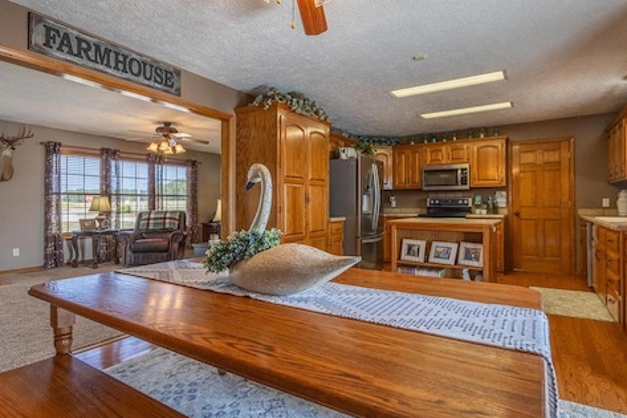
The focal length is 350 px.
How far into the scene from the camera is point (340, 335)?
0.88 metres

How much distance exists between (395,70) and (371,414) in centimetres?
301

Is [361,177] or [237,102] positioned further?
[361,177]

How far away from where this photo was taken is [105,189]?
254 inches

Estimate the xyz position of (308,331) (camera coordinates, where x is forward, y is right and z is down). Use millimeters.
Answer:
(912, -11, 304)

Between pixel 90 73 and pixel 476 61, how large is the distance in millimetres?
2928

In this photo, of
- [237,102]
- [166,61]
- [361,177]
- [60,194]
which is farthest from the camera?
[60,194]

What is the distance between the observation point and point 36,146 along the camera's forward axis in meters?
5.61

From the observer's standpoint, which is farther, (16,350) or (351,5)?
(16,350)

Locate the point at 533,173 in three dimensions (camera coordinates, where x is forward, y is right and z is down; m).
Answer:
(5.22, 3.34, -0.55)

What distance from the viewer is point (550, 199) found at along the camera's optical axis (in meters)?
5.09

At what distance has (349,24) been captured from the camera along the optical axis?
7.38 ft

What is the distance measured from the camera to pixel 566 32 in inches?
91.1

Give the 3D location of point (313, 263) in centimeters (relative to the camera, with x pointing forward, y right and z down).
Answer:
(112, 0, 17)

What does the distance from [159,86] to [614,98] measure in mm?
4836

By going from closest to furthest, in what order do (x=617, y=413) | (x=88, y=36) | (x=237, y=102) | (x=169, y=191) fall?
(x=617, y=413)
(x=88, y=36)
(x=237, y=102)
(x=169, y=191)

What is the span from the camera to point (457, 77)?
126 inches

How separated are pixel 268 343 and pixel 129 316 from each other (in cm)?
47

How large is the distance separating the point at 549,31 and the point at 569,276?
3856 millimetres

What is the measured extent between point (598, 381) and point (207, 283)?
232 centimetres

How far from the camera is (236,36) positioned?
2.43m

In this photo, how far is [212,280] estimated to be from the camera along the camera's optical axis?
145 centimetres

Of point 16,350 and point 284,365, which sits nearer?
point 284,365
